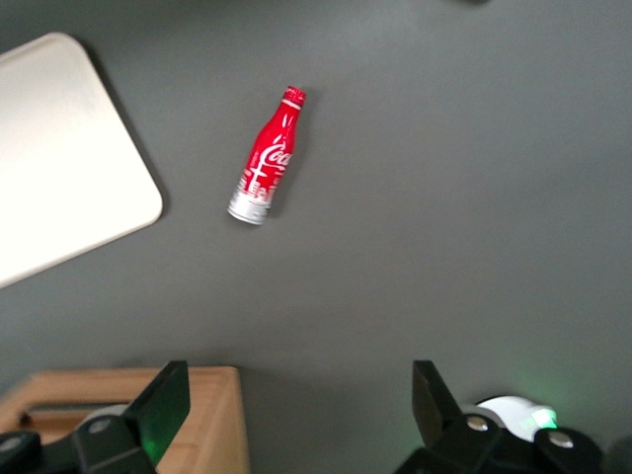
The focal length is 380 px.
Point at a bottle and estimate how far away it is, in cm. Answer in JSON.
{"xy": [273, 147], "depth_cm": 49.3}
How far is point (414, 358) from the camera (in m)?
0.645
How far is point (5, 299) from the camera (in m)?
0.594
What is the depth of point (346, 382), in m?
0.655
